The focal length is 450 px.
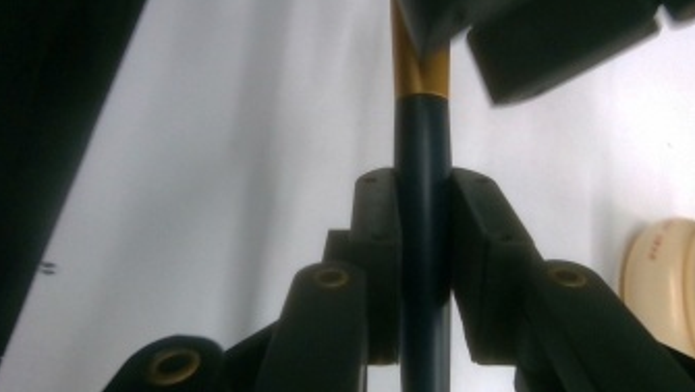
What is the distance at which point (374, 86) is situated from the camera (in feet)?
0.576

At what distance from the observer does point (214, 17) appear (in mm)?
144

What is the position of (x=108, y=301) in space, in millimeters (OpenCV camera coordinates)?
(-61, 27, 122)

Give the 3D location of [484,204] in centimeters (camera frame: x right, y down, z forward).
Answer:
(2.5, 0.1, 8.1)

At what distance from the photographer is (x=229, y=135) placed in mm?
143

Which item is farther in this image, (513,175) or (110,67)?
(513,175)

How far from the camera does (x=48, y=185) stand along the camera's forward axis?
117 mm

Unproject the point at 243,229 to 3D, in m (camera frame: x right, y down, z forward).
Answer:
(-0.032, 0.010, 0.142)

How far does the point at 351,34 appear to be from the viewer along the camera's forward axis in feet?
0.565

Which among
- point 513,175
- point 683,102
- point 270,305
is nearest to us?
point 270,305

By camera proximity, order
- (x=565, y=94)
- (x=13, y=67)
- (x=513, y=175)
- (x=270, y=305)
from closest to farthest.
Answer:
(x=13, y=67) < (x=270, y=305) < (x=513, y=175) < (x=565, y=94)

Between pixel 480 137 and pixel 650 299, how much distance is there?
0.416 ft

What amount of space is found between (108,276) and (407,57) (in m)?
0.095

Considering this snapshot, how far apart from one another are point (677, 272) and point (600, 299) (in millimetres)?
207

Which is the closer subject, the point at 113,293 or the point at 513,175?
the point at 113,293

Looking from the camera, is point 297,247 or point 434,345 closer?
point 434,345

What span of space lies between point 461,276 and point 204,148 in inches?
3.54

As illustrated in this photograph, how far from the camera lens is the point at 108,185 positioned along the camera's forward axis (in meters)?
0.124

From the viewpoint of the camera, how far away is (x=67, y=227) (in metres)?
0.119

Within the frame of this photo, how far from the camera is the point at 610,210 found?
0.854 ft

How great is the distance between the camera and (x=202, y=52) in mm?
141

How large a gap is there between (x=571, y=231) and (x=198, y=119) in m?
0.197

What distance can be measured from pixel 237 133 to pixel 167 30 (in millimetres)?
37
